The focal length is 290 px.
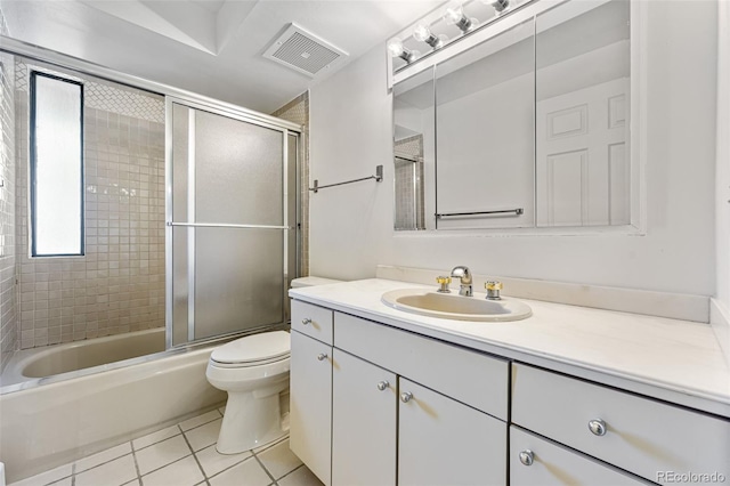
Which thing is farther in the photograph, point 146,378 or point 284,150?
point 284,150

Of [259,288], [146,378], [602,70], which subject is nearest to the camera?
[602,70]

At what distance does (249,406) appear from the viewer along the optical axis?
1.54 meters

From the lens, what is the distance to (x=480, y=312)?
111 centimetres

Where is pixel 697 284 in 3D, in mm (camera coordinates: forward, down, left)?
(849, 121, -964)

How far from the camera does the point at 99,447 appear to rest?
57.6 inches

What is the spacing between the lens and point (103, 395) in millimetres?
1482

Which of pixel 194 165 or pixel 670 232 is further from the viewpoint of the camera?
pixel 194 165

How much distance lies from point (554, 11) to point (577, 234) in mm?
882

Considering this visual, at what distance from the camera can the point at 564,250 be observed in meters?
1.09

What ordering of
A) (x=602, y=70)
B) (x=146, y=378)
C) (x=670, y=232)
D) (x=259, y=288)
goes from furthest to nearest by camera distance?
1. (x=259, y=288)
2. (x=146, y=378)
3. (x=602, y=70)
4. (x=670, y=232)

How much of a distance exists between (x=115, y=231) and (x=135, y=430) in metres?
1.51

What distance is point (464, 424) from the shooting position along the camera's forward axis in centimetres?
74

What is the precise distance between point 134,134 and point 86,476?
90.7 inches

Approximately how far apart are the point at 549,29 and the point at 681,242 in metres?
0.93

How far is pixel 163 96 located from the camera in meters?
1.76

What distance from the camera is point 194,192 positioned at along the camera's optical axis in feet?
6.05

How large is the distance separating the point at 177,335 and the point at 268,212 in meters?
0.99

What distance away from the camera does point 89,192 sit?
7.13 ft

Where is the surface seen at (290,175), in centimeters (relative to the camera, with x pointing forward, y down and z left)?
(234, -54, 60)

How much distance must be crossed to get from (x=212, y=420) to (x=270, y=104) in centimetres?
239

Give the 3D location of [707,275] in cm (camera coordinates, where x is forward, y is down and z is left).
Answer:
(84, 9, -98)

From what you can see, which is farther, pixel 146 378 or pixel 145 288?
pixel 145 288
